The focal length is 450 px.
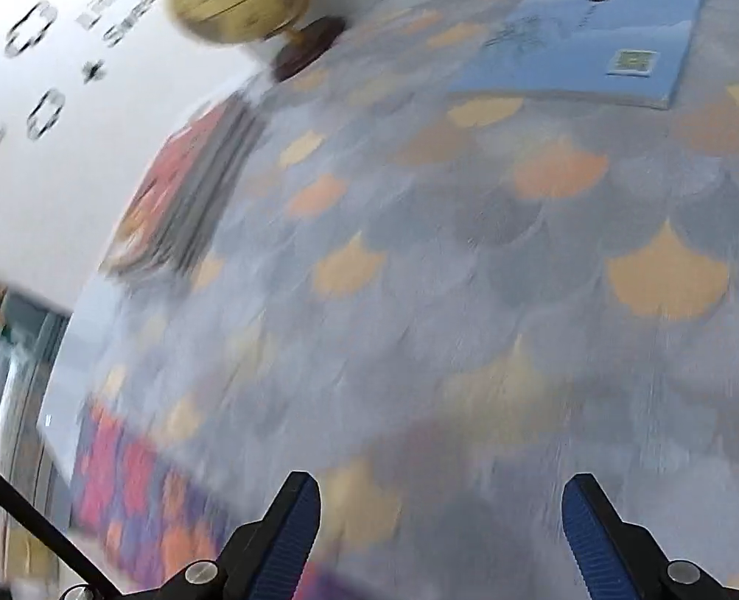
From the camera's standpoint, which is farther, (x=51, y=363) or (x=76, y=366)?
(x=51, y=363)

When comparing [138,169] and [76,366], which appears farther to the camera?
[138,169]

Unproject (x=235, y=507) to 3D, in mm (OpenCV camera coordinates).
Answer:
(-91, 130, 264)

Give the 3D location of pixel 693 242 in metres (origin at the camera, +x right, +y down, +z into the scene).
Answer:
(0.147, -0.032, 0.170)

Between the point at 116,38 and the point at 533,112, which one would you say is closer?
the point at 533,112

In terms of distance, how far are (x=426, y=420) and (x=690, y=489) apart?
12.6 centimetres

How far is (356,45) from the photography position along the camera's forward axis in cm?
49.9

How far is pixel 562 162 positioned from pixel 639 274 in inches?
3.46

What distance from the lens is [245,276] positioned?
1.213 ft

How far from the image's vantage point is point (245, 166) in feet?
1.590

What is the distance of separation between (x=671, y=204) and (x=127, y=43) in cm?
205.9

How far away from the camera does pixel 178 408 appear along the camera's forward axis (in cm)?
35.2

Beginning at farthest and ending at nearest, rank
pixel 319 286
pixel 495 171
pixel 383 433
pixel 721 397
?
pixel 319 286
pixel 495 171
pixel 383 433
pixel 721 397

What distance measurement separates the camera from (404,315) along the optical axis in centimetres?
25.0

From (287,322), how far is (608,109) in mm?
251

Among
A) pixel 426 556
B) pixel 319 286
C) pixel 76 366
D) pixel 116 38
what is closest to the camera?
pixel 426 556

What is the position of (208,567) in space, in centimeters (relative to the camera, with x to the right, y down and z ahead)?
(-3.5, 5.2, 7.6)

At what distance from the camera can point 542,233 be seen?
0.221 metres

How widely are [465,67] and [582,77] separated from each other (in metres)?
0.110

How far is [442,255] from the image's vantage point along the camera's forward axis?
254mm

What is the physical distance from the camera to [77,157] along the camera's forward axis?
143.3 centimetres

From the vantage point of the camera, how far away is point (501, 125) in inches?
10.93

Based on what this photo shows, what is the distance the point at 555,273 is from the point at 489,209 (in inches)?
2.42
